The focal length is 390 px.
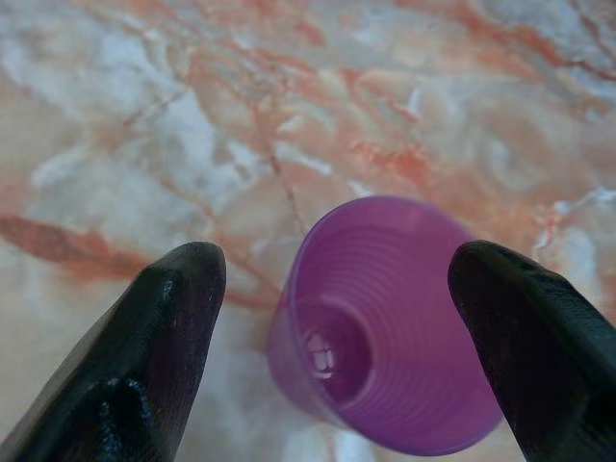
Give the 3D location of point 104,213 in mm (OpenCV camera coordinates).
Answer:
(-98, -8, 183)

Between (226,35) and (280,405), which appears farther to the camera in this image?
(226,35)

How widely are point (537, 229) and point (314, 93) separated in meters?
0.179

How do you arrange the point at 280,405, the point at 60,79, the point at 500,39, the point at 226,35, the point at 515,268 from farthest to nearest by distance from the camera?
the point at 500,39, the point at 226,35, the point at 60,79, the point at 280,405, the point at 515,268

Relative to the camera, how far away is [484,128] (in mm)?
302

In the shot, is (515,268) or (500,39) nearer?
(515,268)

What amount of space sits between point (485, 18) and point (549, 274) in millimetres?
401

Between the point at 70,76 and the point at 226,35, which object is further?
the point at 226,35

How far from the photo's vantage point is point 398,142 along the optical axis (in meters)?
0.265

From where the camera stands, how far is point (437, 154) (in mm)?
272

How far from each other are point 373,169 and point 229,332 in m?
0.134

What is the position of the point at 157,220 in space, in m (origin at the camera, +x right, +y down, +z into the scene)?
(-0.075, -0.004, 0.189)

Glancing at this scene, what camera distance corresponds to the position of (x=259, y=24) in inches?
10.89

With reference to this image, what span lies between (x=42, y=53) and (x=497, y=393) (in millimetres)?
263

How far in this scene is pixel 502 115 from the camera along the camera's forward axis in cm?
31.8

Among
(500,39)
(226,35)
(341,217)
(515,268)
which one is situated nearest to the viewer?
(515,268)

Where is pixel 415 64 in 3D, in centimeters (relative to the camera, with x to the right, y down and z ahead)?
(8.3, -13.4, 31.4)

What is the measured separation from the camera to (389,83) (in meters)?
0.292

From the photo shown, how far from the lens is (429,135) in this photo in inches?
10.96

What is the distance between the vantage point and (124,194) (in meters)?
0.190

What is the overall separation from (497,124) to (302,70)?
162 mm

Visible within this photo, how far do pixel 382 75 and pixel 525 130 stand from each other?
12.9cm

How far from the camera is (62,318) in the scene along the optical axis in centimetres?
15.9
